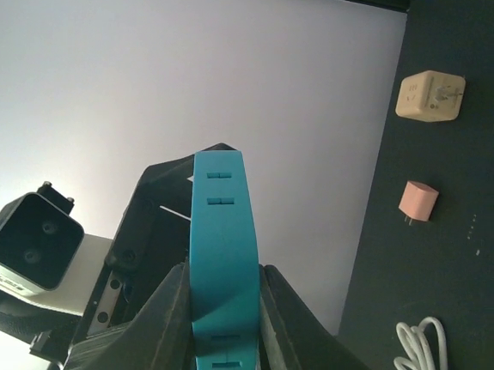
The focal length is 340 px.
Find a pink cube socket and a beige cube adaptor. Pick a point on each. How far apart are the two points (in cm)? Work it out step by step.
Pink cube socket: at (418, 198), depth ≈ 44.5 cm
Beige cube adaptor: at (429, 95), depth ≈ 42.9 cm
Offset in the image plane ≈ 13.5 cm
Depth offset = 44.5 - 42.9 = 1.6 cm
Straight-line distance = √(offset in the image plane² + depth offset²) = √(13.5² + 1.6²) = 13.6 cm
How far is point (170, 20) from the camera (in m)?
0.686
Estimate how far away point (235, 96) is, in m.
0.699
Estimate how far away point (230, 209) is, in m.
0.091
